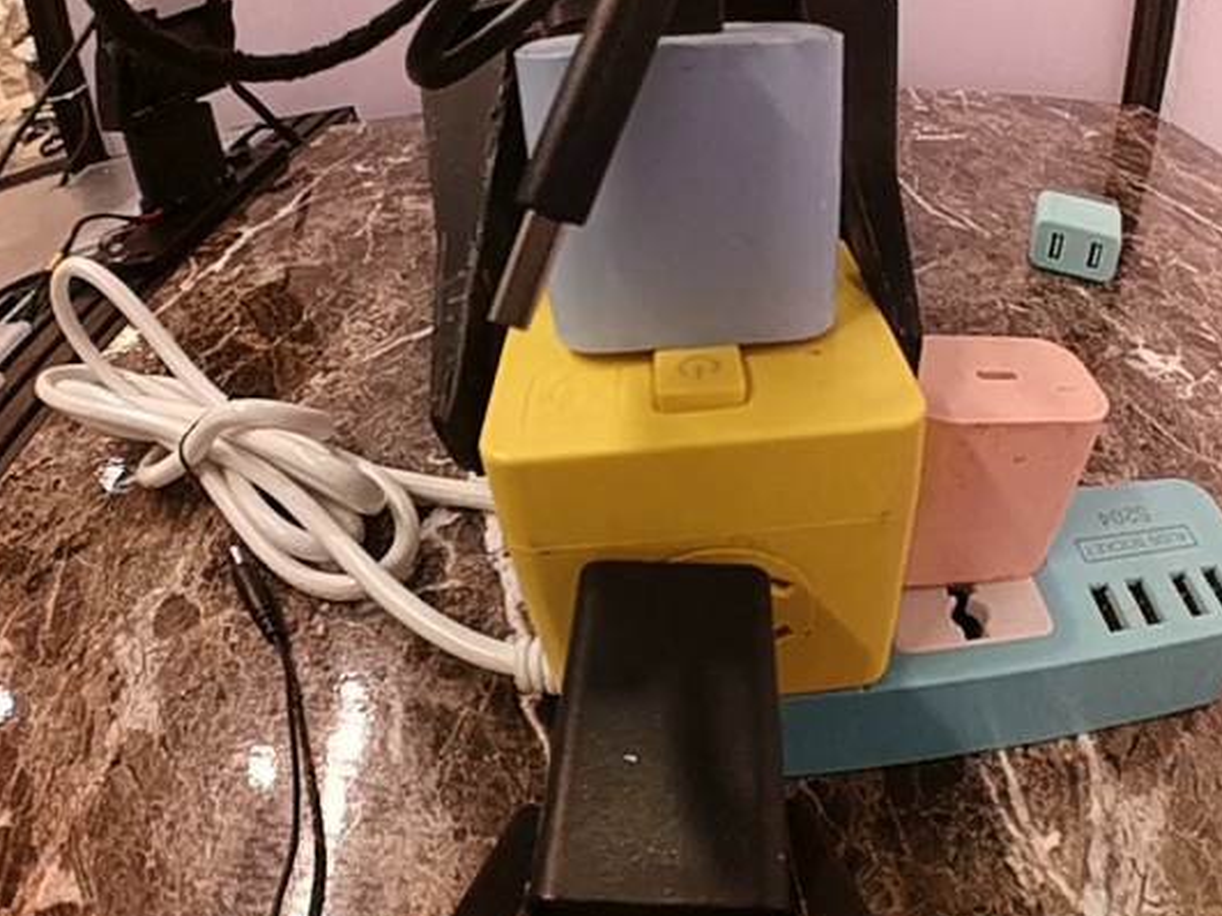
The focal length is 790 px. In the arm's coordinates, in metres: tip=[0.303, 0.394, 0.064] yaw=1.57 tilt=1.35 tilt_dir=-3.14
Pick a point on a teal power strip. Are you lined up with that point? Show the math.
Teal power strip: pixel (1156, 597)
Where the gripper would land if it went straight down: (660, 838)
Offset right in the picture ≈ 0.106 m
Offset up in the picture ≈ 0.051 m
Picture right, in the arm's axes = (cos(yaw), sin(yaw)) = (cos(1.57), sin(1.57)) = (0.001, 1.000)
Picture up, in the arm's axes = (-sin(yaw), cos(yaw)) = (-1.000, 0.001)
Move = offset right * picture right + offset up * picture up = 0.106 * (0.001, 1.000) + 0.051 * (-1.000, 0.001) = (-0.051, 0.106) m
Target = tip + move = (0.303, 0.394) + (-0.051, 0.106) = (0.252, 0.500) m
Distance to move = sqrt((-0.051)^2 + 0.106^2) = 0.118 m
Lined up (within 0.02 m)? 0.118 >= 0.02, so no
